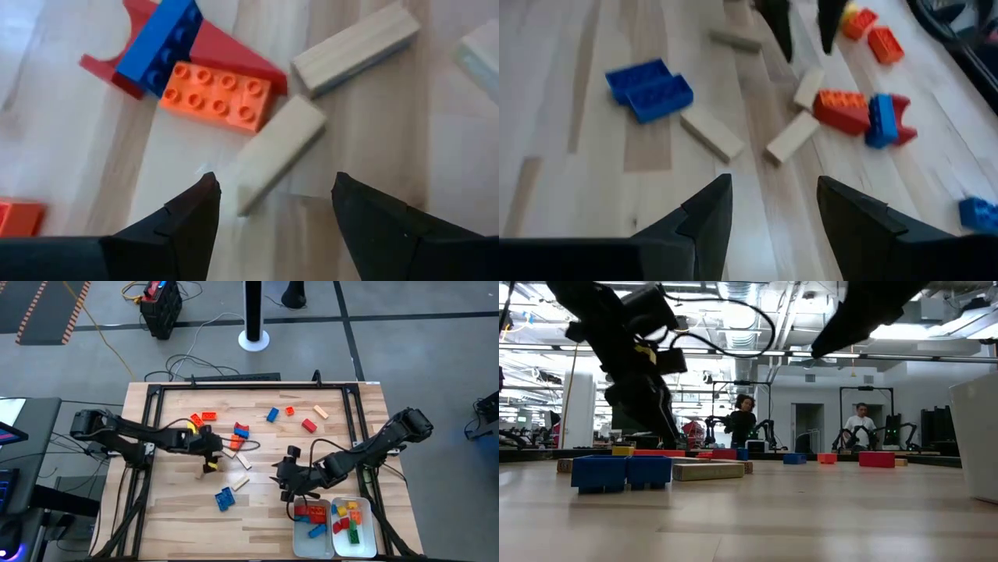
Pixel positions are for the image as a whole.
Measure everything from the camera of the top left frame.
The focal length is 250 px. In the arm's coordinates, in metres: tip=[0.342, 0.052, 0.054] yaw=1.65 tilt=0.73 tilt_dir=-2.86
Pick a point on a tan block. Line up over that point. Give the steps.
Tan block: at (277, 152)
Going straight down, the gripper lands at: (282, 200)
Gap right in the picture ≈ -0.001 m
Gap up in the picture ≈ 0.024 m
Picture right, in the arm's axes = (cos(yaw), sin(yaw)) = (cos(1.65), sin(1.65)) = (-0.079, 0.997)
Picture up, in the arm's axes = (-sin(yaw), cos(yaw)) = (-0.997, -0.079)
Move = gap right × picture right + gap up × picture up = -0.001 × (-0.079, 0.997) + 0.024 × (-0.997, -0.079) = (-0.024, -0.003) m
New position = tip + move = (0.342, 0.052) + (-0.024, -0.003) = (0.318, 0.049) m
Distance to move = √((-0.024)² + (-0.003)²) = 0.024 m
Lined up before moving (within 0.02 m)? 0.024 ≥ 0.02, so no
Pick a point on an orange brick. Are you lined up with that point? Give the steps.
Orange brick: at (218, 88)
Going straight down, the gripper lands at: (282, 200)
Gap right in the picture ≈ -0.033 m
Gap up in the picture ≈ 0.063 m
Picture right, in the arm's axes = (cos(yaw), sin(yaw)) = (cos(1.65), sin(1.65)) = (-0.079, 0.997)
Picture up, in the arm's axes = (-sin(yaw), cos(yaw)) = (-0.997, -0.079)
Move = gap right × picture right + gap up × picture up = -0.033 × (-0.079, 0.997) + 0.063 × (-0.997, -0.079) = (-0.060, -0.038) m
New position = tip + move = (0.342, 0.052) + (-0.060, -0.038) = (0.282, 0.014) m
Distance to move = √((-0.060)² + (-0.038)²) = 0.071 m
Lined up (within 0.02 m)? 0.071 ≥ 0.02, so no
